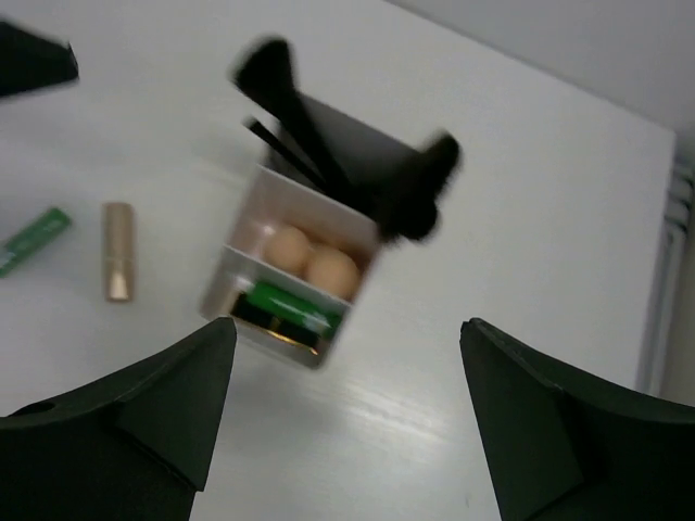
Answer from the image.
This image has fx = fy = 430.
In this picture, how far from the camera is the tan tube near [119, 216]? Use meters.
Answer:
0.338 meters.
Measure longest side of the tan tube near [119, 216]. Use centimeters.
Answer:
7.9 centimeters.
